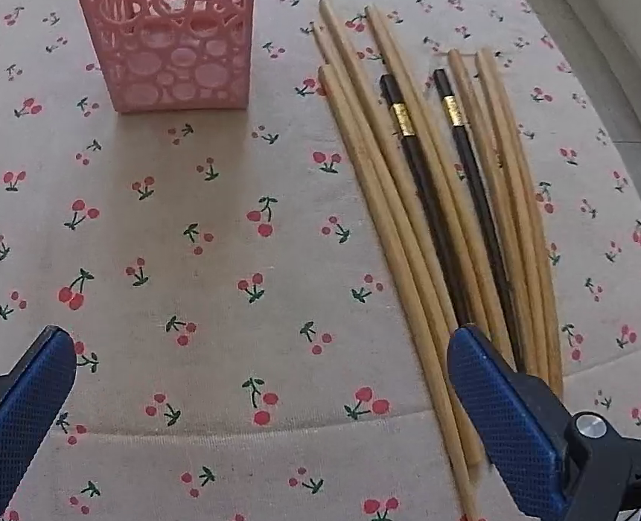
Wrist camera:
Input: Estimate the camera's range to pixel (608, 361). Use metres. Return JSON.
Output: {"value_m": 0.21}
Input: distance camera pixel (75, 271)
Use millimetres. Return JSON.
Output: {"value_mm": 177}
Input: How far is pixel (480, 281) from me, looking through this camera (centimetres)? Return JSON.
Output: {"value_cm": 20}
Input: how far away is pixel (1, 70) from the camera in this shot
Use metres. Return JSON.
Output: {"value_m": 0.20}
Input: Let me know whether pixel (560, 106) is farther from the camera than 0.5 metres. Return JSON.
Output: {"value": false}
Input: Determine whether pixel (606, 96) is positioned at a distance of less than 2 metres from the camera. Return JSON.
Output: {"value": true}
